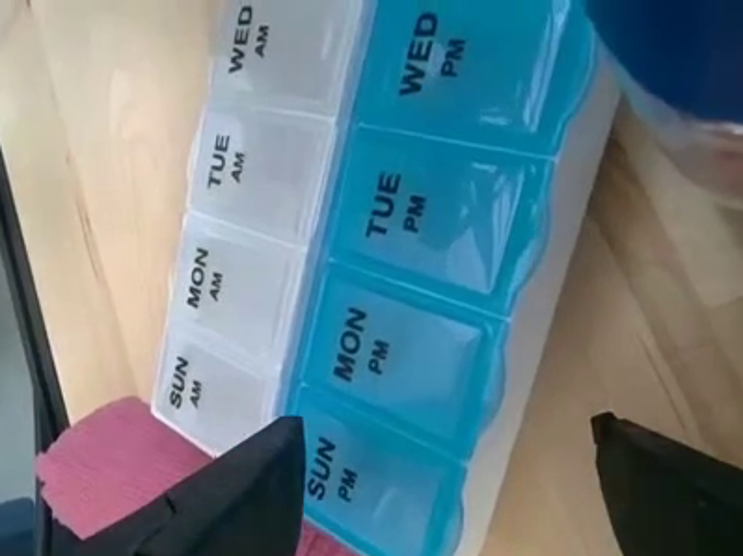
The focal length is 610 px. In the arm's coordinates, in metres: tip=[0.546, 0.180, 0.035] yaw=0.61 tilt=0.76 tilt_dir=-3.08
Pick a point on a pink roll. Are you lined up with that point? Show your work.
Pink roll: pixel (118, 458)
Spot straight below the gripper: (459, 442)
Gap right in the image ~ -0.108 m
Gap up in the image ~ -0.015 m
Image right, in the arm's axes = (cos(yaw), sin(yaw)) = (cos(0.61), sin(0.61)) = (0.820, 0.573)
Image up, in the arm's axes = (-sin(yaw), cos(yaw)) = (-0.573, 0.820)
Move = gap right * image right + gap up * image up = -0.108 * (0.820, 0.573) + (-0.015) * (-0.573, 0.820) = (-0.080, -0.074) m
New position = tip + move = (0.546, 0.180) + (-0.080, -0.074) = (0.466, 0.106) m
Distance to move = sqrt((-0.080)**2 + (-0.074)**2) = 0.109 m
Lined up (within 0.02 m)? 0.109 >= 0.02, so no
